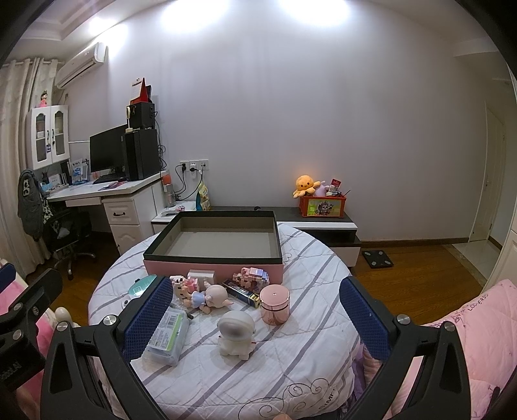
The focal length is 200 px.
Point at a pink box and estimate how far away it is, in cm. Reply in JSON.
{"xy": [223, 242], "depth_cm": 50.9}
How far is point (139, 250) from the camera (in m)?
0.467
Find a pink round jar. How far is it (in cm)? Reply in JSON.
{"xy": [275, 298], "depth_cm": 27.4}
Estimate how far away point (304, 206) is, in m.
1.408
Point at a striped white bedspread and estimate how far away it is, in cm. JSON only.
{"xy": [299, 372], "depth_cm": 19.9}
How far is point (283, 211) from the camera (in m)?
1.542
